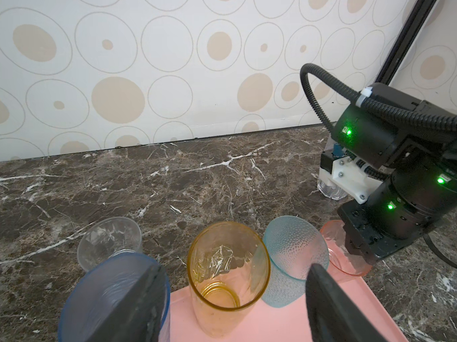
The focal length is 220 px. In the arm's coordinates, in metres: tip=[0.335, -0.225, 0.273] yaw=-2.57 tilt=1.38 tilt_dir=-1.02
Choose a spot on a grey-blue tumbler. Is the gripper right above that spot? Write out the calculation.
Grey-blue tumbler: pixel (103, 296)
Where the gripper would land: below the image
Offset right in the image ≈ -0.099 m
Offset up in the image ≈ 0.042 m
Image right, in the arm's axes = (cos(yaw), sin(yaw)) = (cos(-2.57), sin(-2.57)) = (-0.841, -0.541)
Image up, in the arm's axes = (-sin(yaw), cos(yaw)) = (0.541, -0.841)
Move = offset right × image right + offset up × image up = -0.099 × (-0.841, -0.541) + 0.042 × (0.541, -0.841) = (0.106, 0.018) m
Goal = tip + move = (0.335, -0.225) + (0.106, 0.018) = (0.441, -0.207) m
Length of the move = √(0.106² + 0.018²) = 0.108 m
Lined up (within 0.02 m)? 0.108 ≥ 0.02, so no
